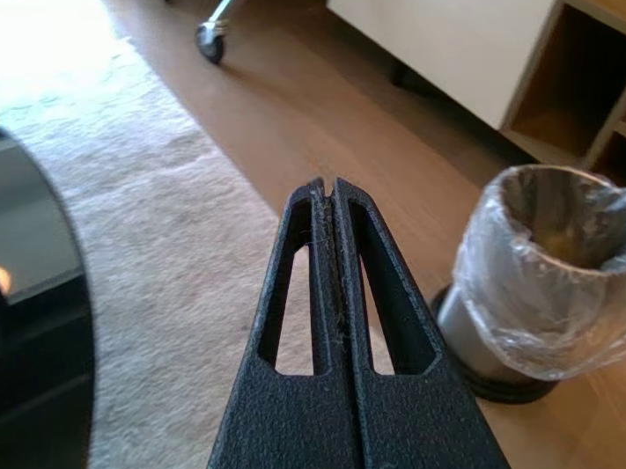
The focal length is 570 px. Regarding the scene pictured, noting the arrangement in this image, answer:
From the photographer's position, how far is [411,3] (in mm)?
1288

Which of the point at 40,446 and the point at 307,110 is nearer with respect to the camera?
the point at 40,446

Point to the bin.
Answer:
[573,274]

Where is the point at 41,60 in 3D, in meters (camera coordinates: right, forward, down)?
(-0.701, 1.428, -0.448)

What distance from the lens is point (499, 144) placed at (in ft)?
4.527

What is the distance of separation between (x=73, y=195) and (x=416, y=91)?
2.898 feet

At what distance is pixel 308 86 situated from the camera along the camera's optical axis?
1466 millimetres

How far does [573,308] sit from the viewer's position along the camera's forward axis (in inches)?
27.77

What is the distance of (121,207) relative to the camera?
1.106 metres

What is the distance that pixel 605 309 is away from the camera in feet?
2.282

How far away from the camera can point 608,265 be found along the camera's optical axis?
74.5 centimetres

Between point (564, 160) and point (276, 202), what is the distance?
566 mm

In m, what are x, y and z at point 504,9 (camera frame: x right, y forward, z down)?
(0.354, 1.091, -0.422)

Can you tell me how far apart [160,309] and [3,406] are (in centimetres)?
59.7

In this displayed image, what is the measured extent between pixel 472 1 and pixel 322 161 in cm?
44.0

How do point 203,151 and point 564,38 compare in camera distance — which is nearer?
point 564,38

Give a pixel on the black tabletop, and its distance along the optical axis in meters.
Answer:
(5, 318), 0.401 meters

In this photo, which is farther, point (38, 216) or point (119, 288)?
point (119, 288)

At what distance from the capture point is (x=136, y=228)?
3.525 ft
